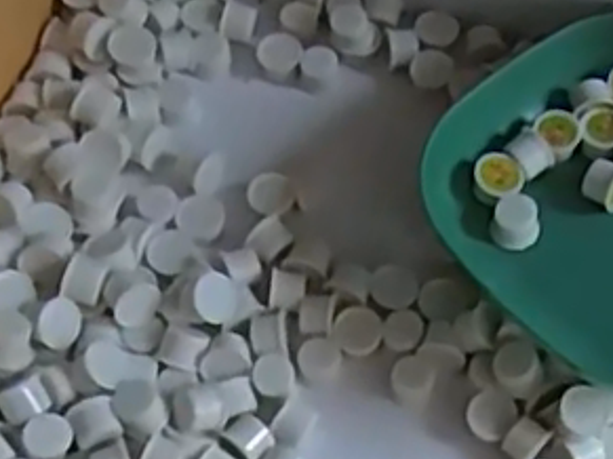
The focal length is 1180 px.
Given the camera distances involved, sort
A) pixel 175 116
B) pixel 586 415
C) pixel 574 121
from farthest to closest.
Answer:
pixel 175 116, pixel 574 121, pixel 586 415

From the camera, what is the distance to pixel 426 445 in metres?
0.403

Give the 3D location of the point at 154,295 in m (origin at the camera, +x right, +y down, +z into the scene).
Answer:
(-0.052, 0.023, 0.415)

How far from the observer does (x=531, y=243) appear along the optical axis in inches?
15.87

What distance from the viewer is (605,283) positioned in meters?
0.398

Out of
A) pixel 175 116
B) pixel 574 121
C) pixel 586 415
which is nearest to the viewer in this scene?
pixel 586 415

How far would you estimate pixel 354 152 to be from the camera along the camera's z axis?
1.493 ft

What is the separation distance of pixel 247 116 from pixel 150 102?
0.037 meters

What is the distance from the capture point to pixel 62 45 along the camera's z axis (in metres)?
0.467

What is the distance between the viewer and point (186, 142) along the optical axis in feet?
1.493

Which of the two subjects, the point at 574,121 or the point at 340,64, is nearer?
the point at 574,121

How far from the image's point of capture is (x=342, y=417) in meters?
0.406

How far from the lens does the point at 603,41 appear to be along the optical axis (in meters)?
0.427

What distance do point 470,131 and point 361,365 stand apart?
91 millimetres

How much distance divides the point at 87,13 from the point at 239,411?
0.549 feet

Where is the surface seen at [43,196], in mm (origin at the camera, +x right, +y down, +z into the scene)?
(-93, -12, 438)

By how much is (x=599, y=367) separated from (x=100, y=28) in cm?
22.7

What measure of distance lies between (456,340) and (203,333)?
0.088m

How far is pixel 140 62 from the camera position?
461mm

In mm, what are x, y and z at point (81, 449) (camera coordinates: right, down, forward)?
(-71, 70, 386)

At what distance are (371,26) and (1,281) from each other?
169mm

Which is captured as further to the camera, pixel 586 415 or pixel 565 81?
pixel 565 81

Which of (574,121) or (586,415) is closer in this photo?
(586,415)
